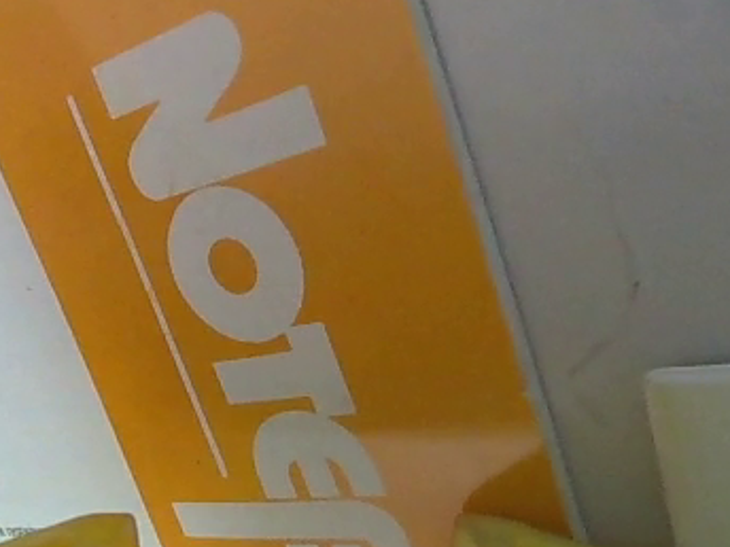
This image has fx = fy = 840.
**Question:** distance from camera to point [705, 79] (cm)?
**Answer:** 7 centimeters.

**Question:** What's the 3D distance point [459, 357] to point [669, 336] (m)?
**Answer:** 0.02 meters.

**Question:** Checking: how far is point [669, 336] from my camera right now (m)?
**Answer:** 0.08 meters.

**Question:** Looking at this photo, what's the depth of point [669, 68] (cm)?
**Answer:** 7 centimeters.

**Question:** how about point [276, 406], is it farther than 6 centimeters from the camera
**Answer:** Yes.

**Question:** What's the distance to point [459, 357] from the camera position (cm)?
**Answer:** 9 centimeters.

